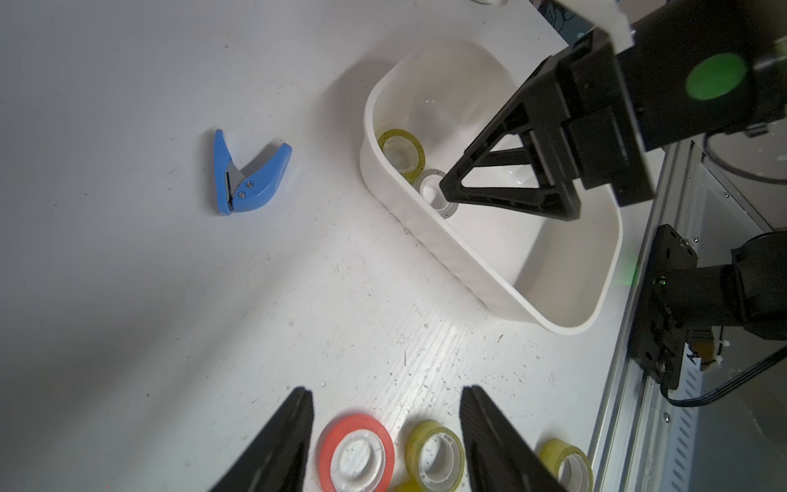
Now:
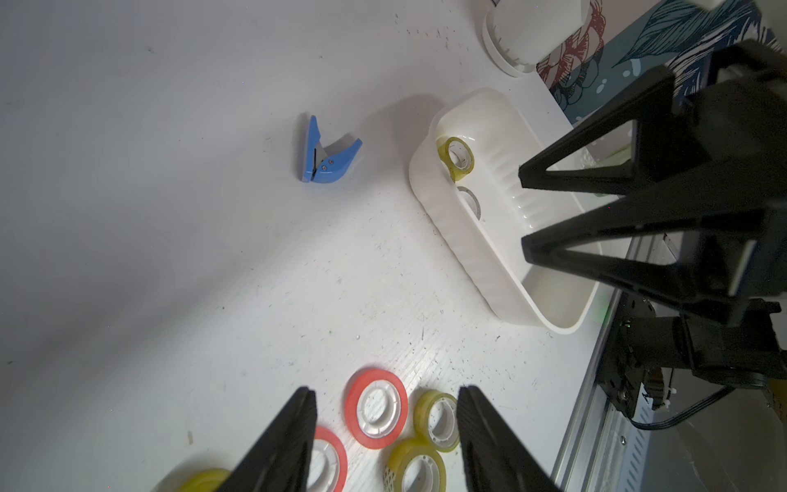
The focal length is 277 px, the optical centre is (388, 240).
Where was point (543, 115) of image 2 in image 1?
[532, 43]
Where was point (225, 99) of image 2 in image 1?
[107, 136]
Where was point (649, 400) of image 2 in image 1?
[696, 360]
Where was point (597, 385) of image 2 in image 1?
[629, 360]
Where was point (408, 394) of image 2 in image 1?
[395, 435]
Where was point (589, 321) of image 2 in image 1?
[614, 289]
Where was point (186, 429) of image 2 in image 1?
out of view
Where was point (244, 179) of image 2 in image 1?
[149, 231]
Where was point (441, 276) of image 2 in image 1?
[420, 283]
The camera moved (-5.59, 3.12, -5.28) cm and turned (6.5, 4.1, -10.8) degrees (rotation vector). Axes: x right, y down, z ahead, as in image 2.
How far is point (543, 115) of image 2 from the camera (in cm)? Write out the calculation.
In image 1: (532, 43)
Lens distortion: small, but non-square pixels can throw off triangulation
Estimated depth ≈ 48.8 cm
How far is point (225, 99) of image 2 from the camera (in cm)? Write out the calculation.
In image 1: (107, 136)
Lens distortion: small, but non-square pixels can throw off triangulation
Estimated depth ≈ 24.4 cm
